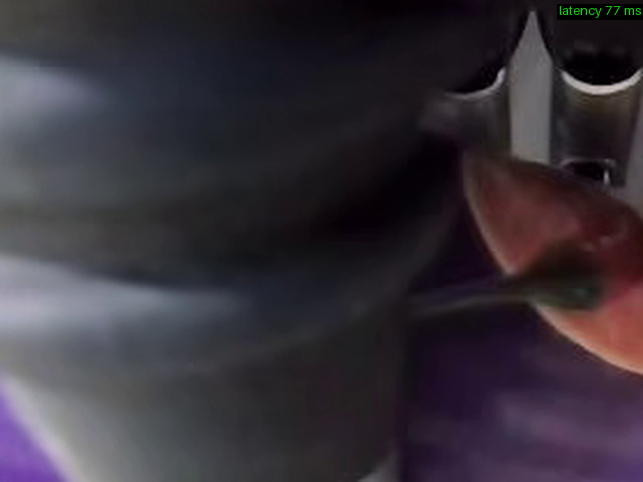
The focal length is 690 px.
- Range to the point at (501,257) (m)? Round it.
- 0.09 m.
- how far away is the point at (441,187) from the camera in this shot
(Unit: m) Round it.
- 0.06 m.
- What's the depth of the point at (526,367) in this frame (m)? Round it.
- 0.08 m.
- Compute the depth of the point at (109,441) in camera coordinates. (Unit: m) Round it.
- 0.06 m.
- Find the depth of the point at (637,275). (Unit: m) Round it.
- 0.09 m.
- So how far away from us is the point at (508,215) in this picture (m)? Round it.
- 0.09 m.
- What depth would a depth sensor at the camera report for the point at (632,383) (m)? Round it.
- 0.08 m.
